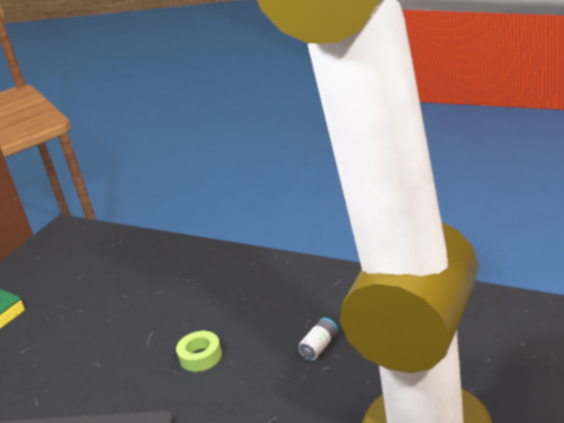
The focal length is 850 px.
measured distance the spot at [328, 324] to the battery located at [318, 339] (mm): 29
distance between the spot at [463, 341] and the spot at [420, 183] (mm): 376
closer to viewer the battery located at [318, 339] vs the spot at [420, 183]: spot at [420, 183]
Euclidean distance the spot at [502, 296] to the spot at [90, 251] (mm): 634
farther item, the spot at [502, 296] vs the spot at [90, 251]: spot at [90, 251]
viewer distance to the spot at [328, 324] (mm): 1035
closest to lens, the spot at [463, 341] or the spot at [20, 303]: spot at [463, 341]
